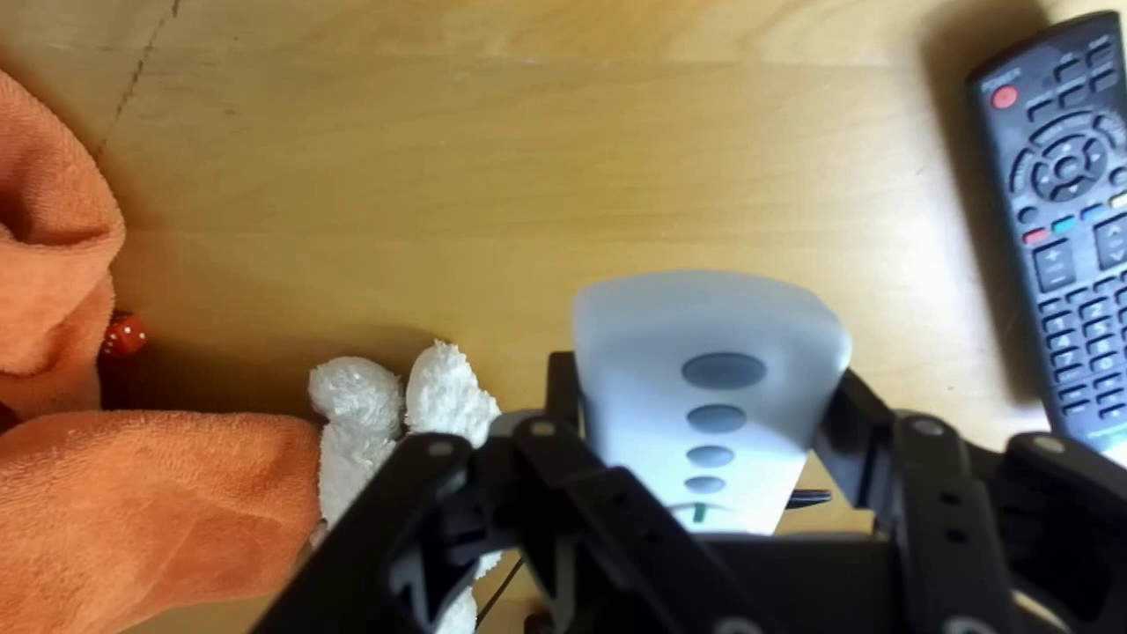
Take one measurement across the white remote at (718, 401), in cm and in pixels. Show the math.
True size ~ 5.5 cm
Opposite edges: (585, 397), (826, 406)
Size in pixels = sqrt((826 - 585)**2 + (406 - 397)**2) = 241 px
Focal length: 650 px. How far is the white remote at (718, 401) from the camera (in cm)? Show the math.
Depth = focal length * true size / size in pixels = 650 * 5.5 / 241 = 14.8 cm
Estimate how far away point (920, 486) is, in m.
0.10
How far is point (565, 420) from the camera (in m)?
0.13
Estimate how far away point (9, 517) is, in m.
0.24
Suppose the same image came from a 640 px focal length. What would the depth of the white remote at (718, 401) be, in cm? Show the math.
Depth = focal length * true size / size in pixels = 640 * 5.5 / 241 = 14.6 cm
